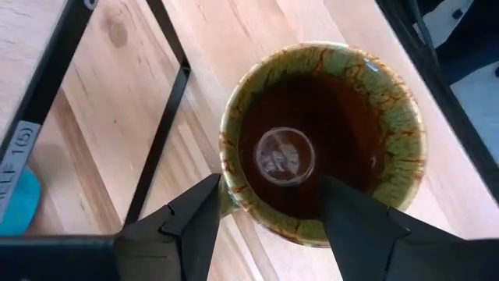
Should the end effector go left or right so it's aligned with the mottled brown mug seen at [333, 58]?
right

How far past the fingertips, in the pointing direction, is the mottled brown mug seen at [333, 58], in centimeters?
3.9 centimeters

